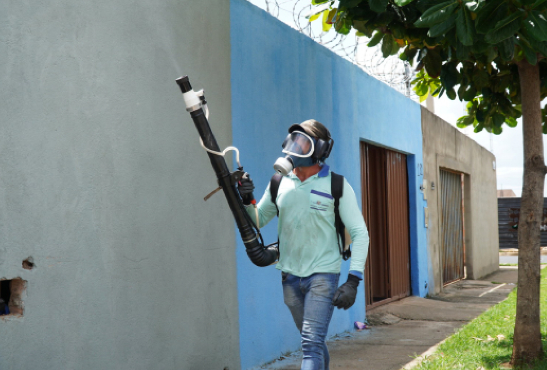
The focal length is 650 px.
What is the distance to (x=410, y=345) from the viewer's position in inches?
270

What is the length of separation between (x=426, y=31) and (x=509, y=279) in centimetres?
1153

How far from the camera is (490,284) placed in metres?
14.0

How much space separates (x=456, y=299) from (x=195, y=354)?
7282 millimetres

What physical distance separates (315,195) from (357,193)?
4.46 m

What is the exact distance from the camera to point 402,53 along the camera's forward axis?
20.0 feet

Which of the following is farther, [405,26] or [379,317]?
[379,317]

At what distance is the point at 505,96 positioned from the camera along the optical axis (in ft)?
21.3

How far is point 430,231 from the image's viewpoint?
11.6 m

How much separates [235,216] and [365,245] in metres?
0.78

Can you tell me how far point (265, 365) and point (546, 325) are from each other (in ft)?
11.7

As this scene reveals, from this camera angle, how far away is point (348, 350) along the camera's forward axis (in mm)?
6637

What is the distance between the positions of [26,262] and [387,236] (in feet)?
23.0

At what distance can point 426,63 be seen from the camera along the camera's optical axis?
558cm

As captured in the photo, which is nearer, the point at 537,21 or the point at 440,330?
the point at 537,21

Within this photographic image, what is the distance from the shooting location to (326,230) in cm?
387

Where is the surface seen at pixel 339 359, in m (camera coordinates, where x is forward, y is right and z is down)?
(6.14, 0.62, 1.65)

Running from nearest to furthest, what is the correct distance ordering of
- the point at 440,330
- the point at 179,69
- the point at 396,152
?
1. the point at 179,69
2. the point at 440,330
3. the point at 396,152

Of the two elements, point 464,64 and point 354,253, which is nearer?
point 354,253

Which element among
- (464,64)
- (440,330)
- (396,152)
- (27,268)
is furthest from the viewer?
(396,152)

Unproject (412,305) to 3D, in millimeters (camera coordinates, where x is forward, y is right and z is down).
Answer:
(9903, 2116, 1828)

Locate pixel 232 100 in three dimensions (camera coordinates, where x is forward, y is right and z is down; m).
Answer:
(5.60, -0.35, -0.73)

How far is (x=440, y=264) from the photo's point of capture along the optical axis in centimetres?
1221
